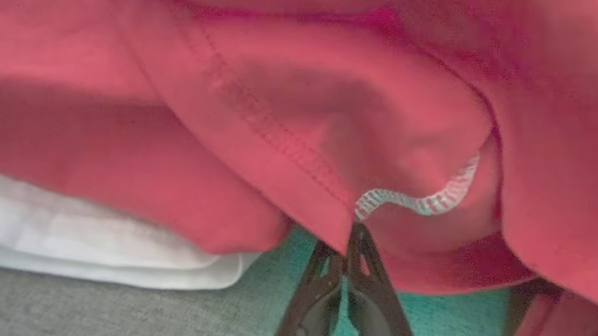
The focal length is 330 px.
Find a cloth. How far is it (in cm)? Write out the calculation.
Pixel: (27, 229)
Endpoints: (92, 279), (103, 206)
Span in the image = sqrt((103 - 92)^2 + (279 - 206)^2) = 74 px
Physical span ≈ 2.1 cm
Depth = focal length * physical span / span in the image = 330 * 2.1 / 74 = 9.4 cm
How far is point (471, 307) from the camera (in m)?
0.136
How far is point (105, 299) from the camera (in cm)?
9.1
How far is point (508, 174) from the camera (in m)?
0.094
